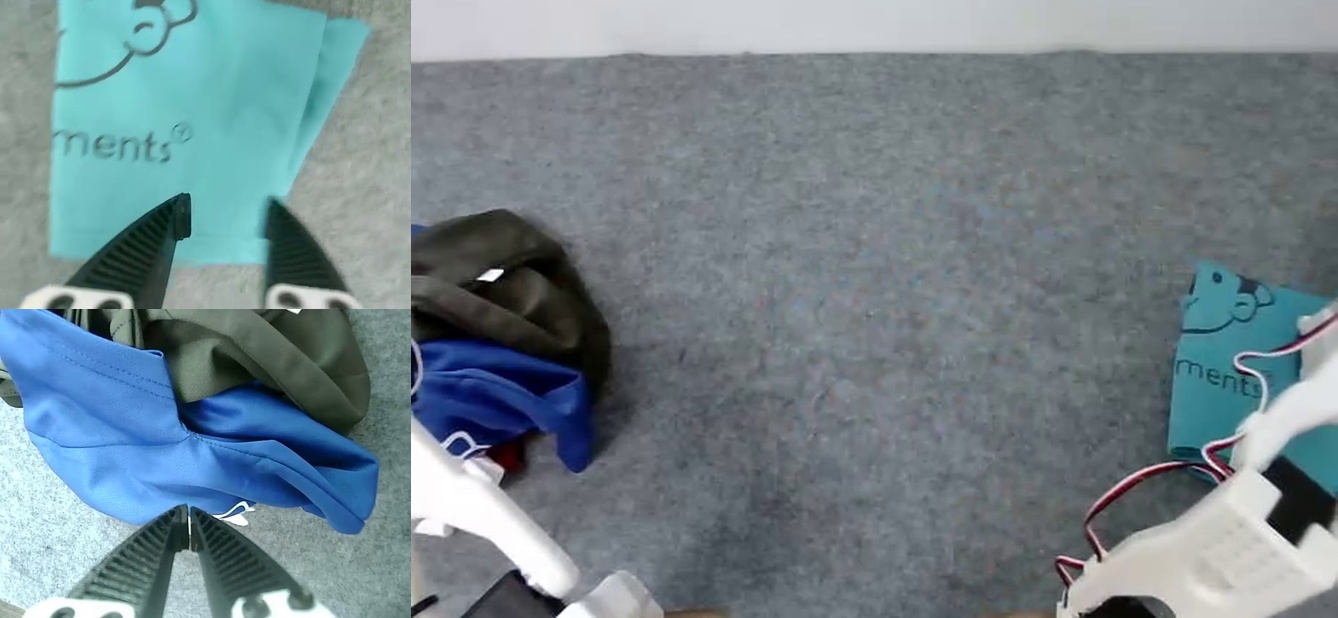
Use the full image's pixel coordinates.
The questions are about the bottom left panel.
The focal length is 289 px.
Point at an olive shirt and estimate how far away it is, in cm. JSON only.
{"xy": [269, 355], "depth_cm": 14.6}
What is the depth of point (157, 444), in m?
0.156
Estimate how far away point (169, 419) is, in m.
0.147
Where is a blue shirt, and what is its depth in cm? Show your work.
Location: (128, 438)
Edges: (20, 393), (369, 514)
Span in pixels = sqrt((369 - 20)^2 + (514 - 393)^2) = 369 px
Real span ≈ 22.7 cm
Distance from the camera = focal length * real span / span in pixels = 289 * 22.7 / 369 = 17.8 cm
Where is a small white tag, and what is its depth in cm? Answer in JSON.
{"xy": [233, 514], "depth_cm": 18.6}
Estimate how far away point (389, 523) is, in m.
0.231
